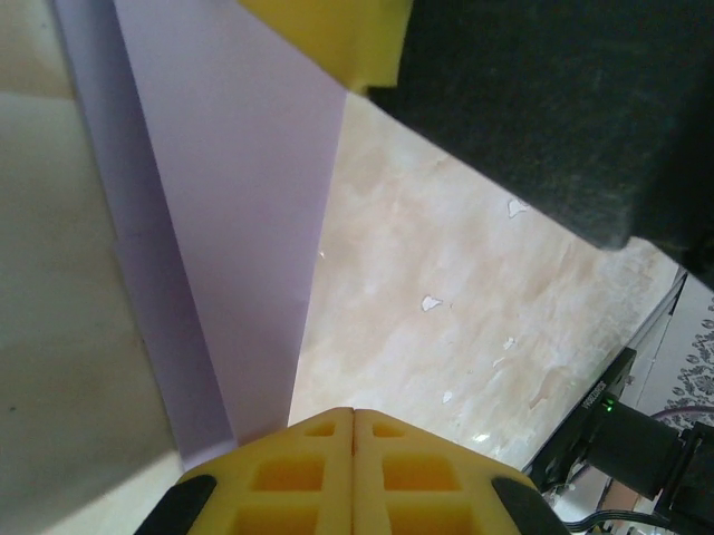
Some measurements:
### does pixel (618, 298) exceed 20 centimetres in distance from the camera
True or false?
True.

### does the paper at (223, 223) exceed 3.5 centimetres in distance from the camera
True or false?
True.

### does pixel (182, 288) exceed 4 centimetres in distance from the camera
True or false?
True.

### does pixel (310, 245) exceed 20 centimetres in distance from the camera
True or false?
False.

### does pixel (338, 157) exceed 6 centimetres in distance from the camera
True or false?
True.

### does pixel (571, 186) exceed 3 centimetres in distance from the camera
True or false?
True.

